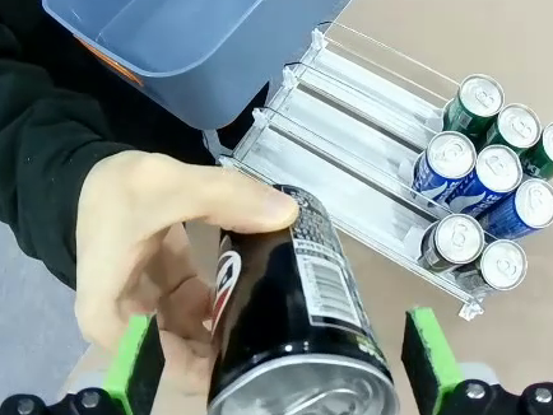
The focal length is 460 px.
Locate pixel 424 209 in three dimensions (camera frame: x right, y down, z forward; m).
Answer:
(0.191, 0.004, 0.568)

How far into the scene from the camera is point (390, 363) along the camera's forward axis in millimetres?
538

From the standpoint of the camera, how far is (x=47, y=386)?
1.460 m

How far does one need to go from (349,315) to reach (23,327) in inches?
69.47

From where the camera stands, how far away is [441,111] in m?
0.594

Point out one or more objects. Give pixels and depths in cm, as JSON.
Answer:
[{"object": "black beverage can", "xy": [302, 339], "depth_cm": 11.0}]

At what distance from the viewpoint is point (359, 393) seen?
0.115m

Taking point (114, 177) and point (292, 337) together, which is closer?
point (292, 337)

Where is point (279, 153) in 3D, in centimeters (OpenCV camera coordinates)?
(0.4, -7.2, 61.1)

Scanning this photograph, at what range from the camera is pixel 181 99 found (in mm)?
305

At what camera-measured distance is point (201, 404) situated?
0.553 m

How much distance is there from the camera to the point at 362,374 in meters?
0.108

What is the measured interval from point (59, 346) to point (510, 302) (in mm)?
1504

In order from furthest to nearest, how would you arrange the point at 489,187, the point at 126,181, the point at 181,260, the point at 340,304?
the point at 489,187, the point at 181,260, the point at 126,181, the point at 340,304

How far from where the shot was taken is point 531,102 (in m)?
0.586

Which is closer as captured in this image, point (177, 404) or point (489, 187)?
point (489, 187)

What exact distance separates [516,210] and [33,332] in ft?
5.443

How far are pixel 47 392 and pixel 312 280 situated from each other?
5.611 feet
